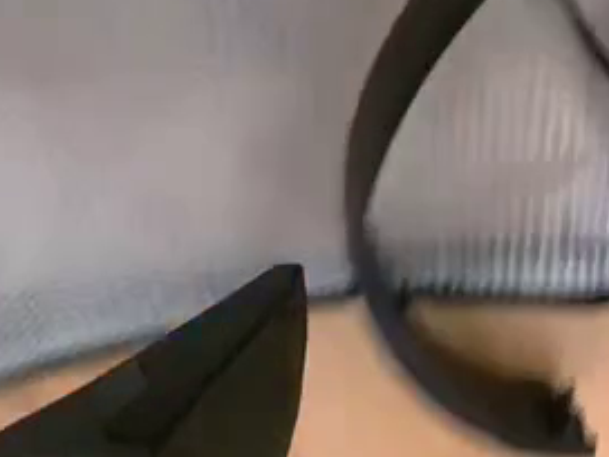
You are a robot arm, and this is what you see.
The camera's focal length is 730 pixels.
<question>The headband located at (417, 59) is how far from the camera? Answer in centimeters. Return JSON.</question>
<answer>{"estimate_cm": 15}</answer>
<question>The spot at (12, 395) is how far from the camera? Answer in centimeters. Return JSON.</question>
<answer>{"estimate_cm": 20}</answer>
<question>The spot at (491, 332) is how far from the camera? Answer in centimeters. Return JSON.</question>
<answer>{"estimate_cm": 20}</answer>
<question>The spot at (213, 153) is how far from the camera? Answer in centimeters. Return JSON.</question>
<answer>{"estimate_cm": 17}</answer>
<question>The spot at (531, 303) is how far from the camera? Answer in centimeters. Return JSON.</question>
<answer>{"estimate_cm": 19}</answer>
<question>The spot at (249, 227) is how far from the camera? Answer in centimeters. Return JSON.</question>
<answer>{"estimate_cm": 18}</answer>
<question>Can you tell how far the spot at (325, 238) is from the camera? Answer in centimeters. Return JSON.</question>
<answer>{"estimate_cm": 18}</answer>
